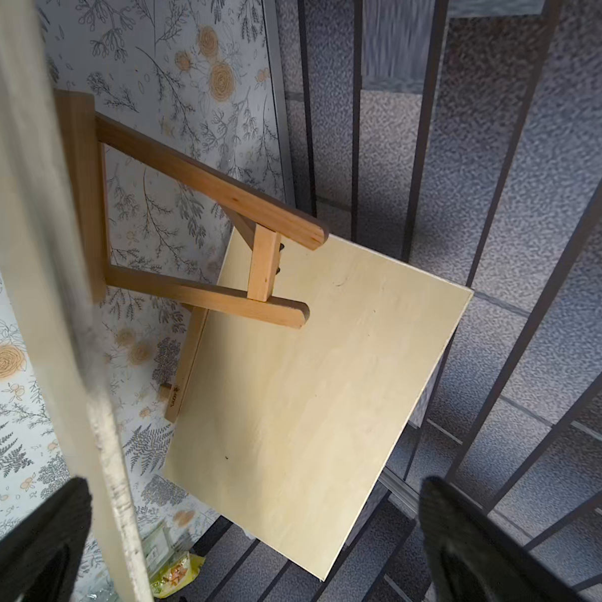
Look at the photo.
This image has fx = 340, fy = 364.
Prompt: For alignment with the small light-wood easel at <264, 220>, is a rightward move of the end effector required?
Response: yes

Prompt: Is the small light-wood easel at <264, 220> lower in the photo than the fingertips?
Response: no

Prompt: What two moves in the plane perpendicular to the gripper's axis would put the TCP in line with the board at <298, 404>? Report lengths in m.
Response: 0.065 metres to the right / 0.246 metres down

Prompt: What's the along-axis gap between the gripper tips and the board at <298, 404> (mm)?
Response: about 295 millimetres

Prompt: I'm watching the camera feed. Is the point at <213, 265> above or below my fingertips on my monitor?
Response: above

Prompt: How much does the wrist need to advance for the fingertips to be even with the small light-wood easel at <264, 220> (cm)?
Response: about 19.5 centimetres

